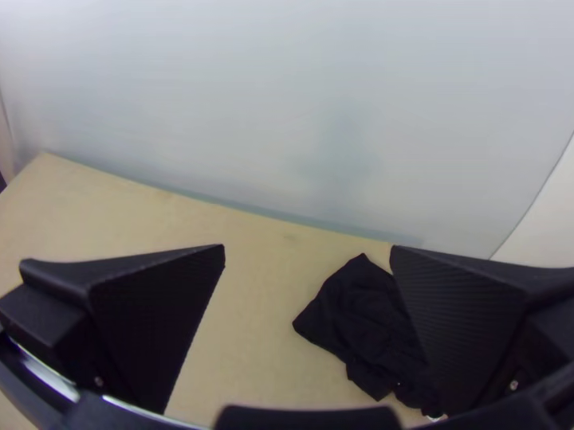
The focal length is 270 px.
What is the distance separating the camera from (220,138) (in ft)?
1.731

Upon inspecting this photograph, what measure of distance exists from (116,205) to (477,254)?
955 mm

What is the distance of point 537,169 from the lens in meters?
0.426

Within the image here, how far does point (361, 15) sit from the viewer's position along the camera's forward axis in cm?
31.8

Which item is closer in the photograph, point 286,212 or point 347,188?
point 347,188

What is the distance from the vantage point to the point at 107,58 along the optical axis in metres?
0.423

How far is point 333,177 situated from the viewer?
54.7 cm

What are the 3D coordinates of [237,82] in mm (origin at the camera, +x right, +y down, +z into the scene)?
(-90, -230, 435)

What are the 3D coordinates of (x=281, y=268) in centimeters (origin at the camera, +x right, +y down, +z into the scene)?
(-1.0, 9.8, 49.2)

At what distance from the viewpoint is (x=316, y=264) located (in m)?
0.504

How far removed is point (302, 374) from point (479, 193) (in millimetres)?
521

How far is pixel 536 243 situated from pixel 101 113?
4.185ft

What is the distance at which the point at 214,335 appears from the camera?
1.281ft

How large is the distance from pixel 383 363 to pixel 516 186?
50.0cm

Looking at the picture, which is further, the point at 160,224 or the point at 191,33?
the point at 160,224

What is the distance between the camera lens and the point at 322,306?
40.5 centimetres

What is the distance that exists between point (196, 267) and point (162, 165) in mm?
602

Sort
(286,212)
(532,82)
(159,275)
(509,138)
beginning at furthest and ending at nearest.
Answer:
(286,212)
(509,138)
(532,82)
(159,275)

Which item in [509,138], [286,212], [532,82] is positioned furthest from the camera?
[286,212]

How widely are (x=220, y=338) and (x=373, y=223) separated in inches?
16.56

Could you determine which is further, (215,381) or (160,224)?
(160,224)

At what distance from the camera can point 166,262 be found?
0.234 ft

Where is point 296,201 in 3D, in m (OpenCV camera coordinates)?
(0.022, -0.031, 0.609)
